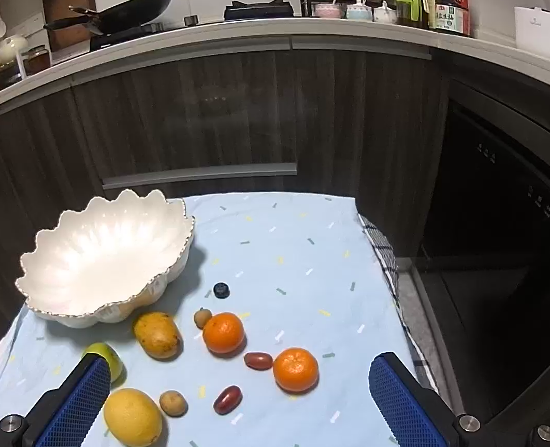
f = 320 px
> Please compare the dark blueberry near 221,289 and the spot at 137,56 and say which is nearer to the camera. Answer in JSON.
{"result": "dark blueberry near 221,289"}
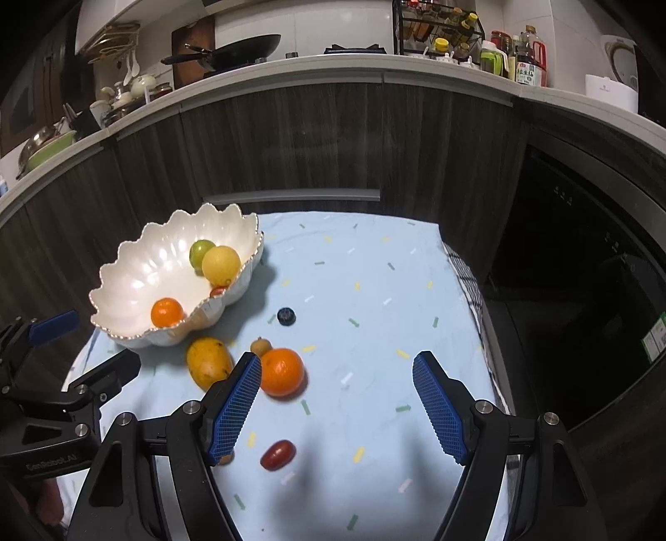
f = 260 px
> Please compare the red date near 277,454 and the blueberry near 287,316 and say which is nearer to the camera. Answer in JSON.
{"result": "red date"}
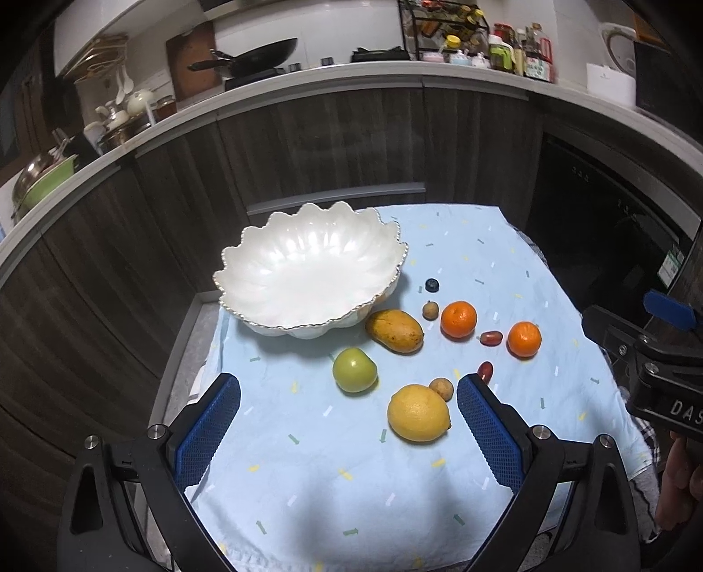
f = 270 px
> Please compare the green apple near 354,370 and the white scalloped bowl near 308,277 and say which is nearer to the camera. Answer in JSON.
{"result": "green apple"}
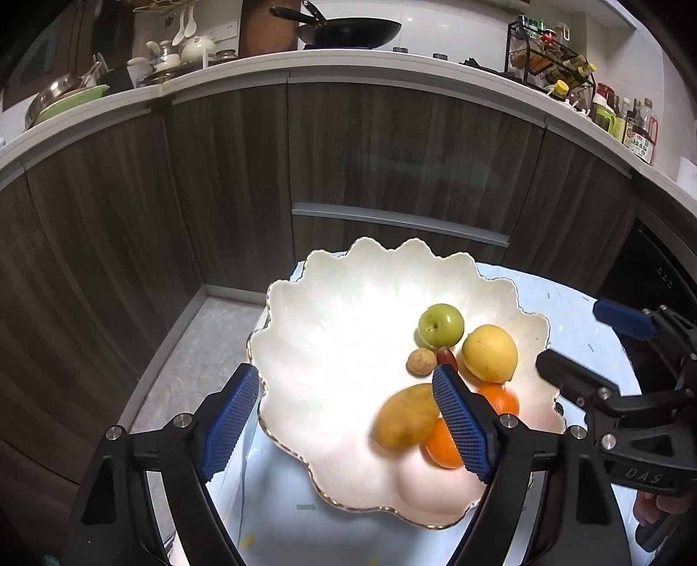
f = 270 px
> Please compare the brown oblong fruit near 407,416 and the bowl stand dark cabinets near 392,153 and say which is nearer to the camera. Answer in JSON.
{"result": "brown oblong fruit"}
